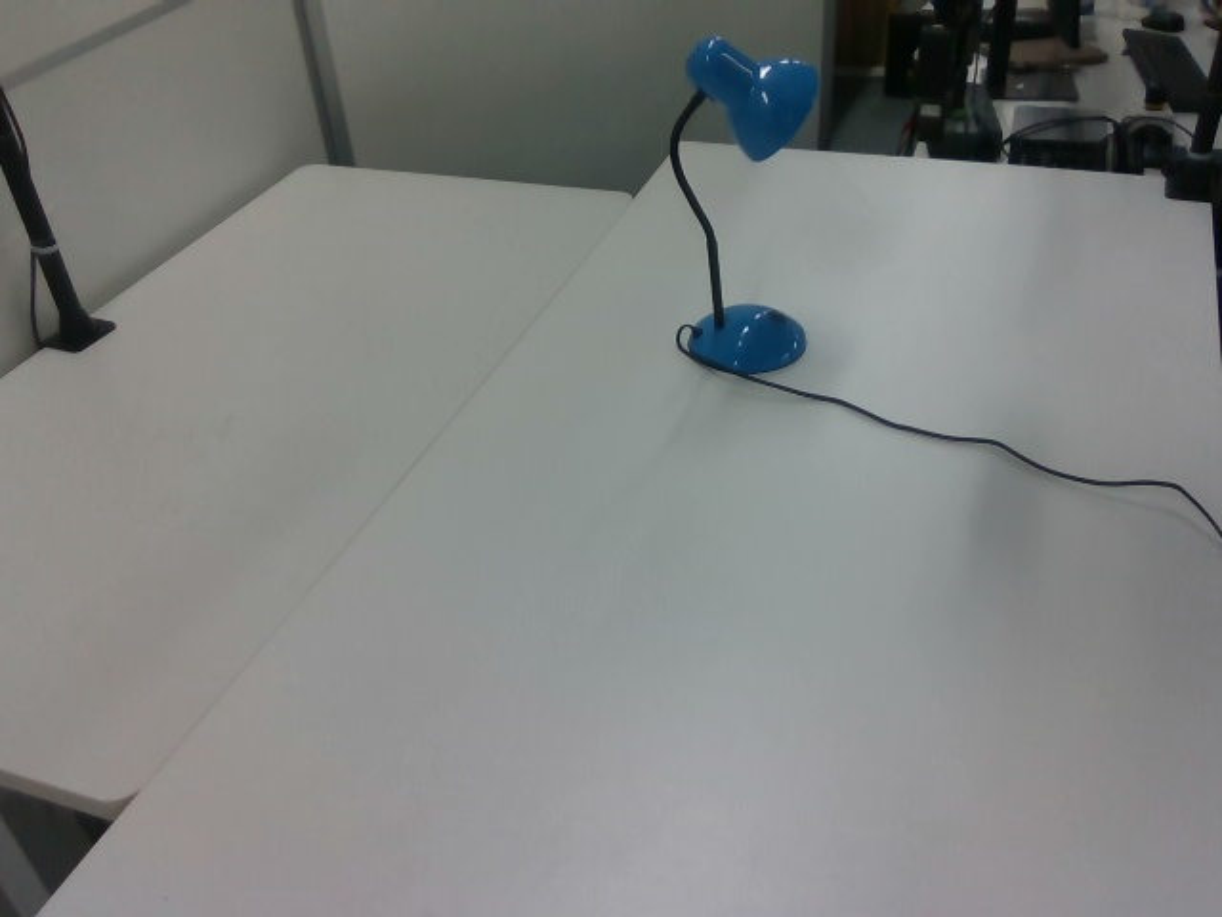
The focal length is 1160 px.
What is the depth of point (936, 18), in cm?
98.0
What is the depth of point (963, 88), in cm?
108.2
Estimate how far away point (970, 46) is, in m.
1.042
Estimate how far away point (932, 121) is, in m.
1.011
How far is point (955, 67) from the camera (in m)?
0.993
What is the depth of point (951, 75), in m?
0.998
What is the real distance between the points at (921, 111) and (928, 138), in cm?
2.5
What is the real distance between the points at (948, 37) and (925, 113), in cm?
7.2
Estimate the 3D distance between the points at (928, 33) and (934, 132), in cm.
8.8
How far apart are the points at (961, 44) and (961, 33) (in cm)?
1.0
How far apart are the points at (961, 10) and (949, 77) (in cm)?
5.5
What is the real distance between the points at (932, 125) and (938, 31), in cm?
8.3
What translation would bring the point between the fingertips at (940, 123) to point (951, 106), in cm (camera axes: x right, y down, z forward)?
1.9, -2.5, 3.0
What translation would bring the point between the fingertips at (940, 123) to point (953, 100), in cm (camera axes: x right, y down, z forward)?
2.0, -2.9, 2.6
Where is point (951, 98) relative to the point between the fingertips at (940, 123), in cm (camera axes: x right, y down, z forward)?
1.8, -3.1, 2.6
